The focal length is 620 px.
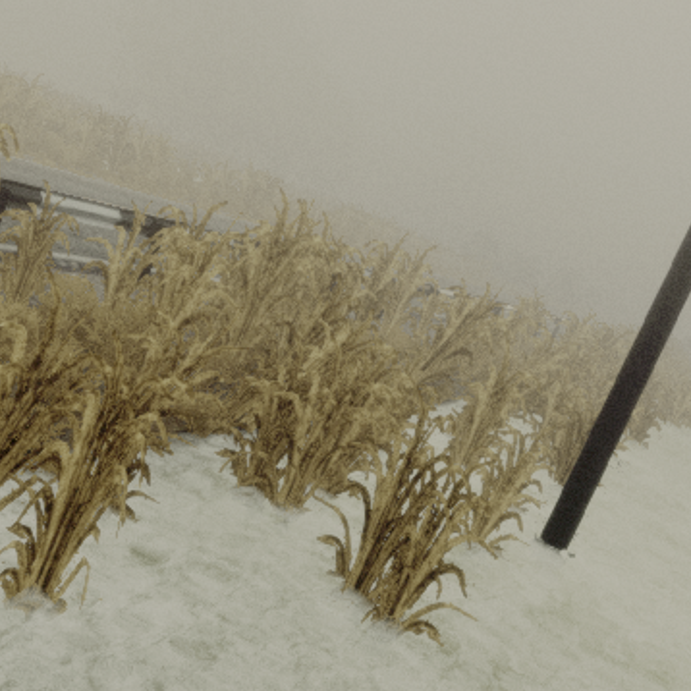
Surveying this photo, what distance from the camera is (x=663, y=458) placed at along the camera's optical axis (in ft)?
49.3

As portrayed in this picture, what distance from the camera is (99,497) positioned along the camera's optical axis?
3397 millimetres

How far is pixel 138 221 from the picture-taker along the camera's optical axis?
6.02m

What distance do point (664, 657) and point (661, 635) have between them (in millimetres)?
406

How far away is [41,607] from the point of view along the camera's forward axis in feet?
11.9

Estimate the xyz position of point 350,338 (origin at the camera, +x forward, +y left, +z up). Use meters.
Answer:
(5.66, -0.07, 0.09)

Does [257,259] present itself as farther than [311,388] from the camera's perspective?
Yes

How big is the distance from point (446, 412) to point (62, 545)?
705 cm

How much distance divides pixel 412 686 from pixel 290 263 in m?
3.99

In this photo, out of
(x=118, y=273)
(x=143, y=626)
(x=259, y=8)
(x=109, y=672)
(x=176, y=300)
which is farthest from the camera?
(x=259, y=8)

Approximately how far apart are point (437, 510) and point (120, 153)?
60.0 feet

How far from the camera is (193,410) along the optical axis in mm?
5781

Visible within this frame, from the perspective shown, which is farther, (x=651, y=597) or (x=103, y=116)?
(x=103, y=116)

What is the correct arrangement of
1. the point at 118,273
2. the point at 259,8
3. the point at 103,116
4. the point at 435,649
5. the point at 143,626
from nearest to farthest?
the point at 143,626, the point at 435,649, the point at 118,273, the point at 103,116, the point at 259,8

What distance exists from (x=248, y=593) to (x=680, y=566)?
6807mm

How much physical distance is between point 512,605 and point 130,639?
348 cm

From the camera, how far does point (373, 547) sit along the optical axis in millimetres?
4540

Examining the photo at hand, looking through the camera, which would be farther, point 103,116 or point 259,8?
point 259,8

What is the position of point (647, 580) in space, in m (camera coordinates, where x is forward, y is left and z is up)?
(7.76, -3.79, -2.87)

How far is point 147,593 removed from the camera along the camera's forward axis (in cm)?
437

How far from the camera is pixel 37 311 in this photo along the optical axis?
235 inches
